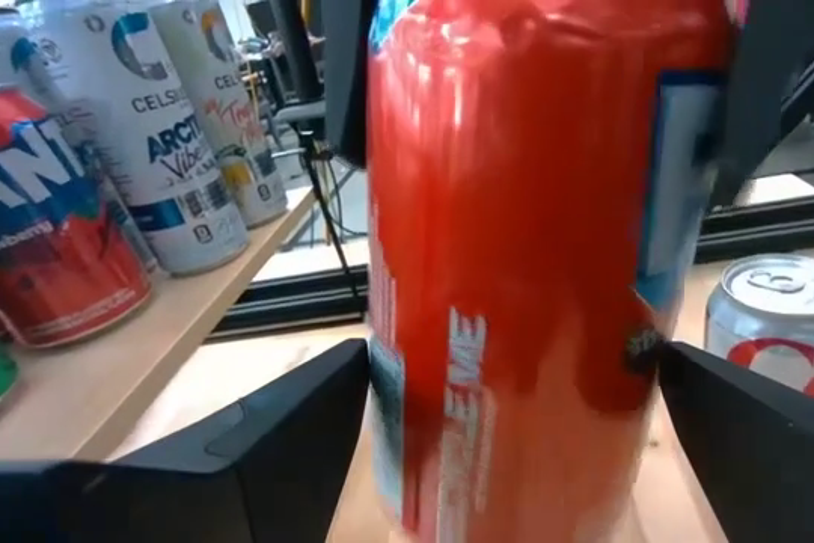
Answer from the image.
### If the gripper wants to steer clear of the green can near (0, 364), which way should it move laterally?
Right.

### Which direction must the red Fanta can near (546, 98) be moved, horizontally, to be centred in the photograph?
Left.

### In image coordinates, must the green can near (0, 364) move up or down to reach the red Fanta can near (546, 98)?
Up.

